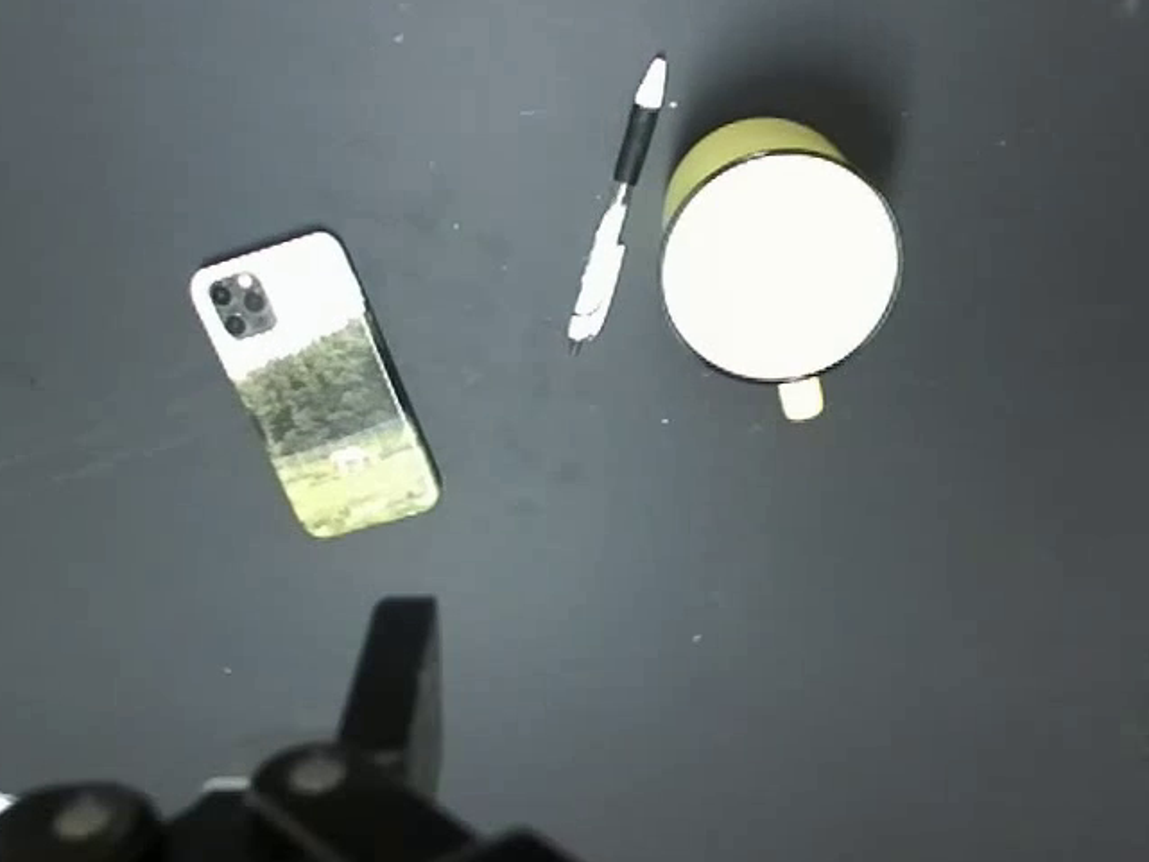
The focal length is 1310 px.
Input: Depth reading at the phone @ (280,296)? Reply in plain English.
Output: The image puts the phone @ (280,296) at a depth of 61.6 cm.
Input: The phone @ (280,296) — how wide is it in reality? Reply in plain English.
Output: The width of the phone @ (280,296) is 7.4 cm.
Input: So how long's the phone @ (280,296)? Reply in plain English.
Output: The span of the phone @ (280,296) along its longest direction is 15.1 cm.
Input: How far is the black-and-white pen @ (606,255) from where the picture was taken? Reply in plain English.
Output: The black-and-white pen @ (606,255) sits 60.3 cm from the camera.
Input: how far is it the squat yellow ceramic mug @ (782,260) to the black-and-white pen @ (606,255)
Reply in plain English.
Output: As the crow flies, the squat yellow ceramic mug @ (782,260) to the black-and-white pen @ (606,255) is 11.3 cm.
